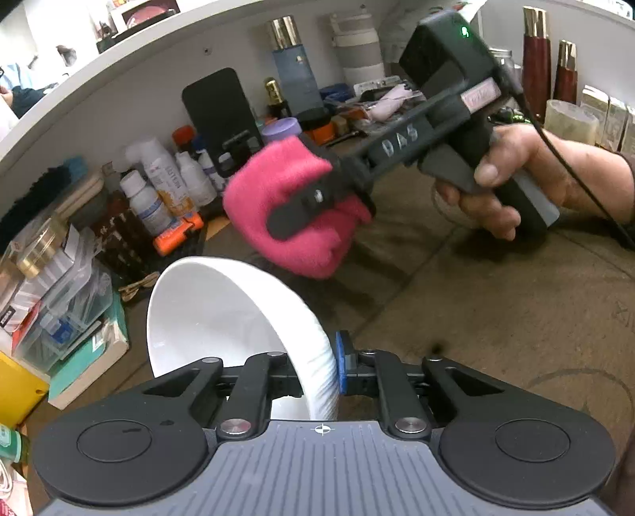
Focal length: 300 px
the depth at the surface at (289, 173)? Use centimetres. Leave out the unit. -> 17.2
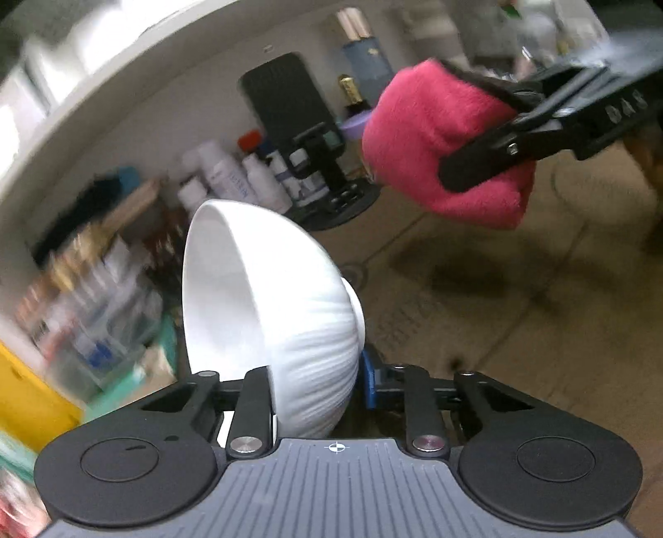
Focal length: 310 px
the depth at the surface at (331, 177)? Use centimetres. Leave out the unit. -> 28.4
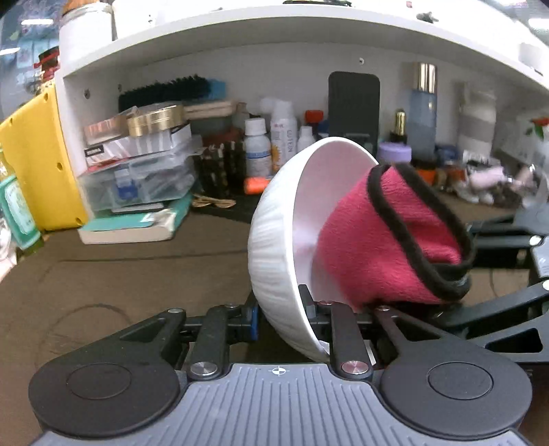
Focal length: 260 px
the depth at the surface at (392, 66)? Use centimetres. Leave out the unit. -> 34.5
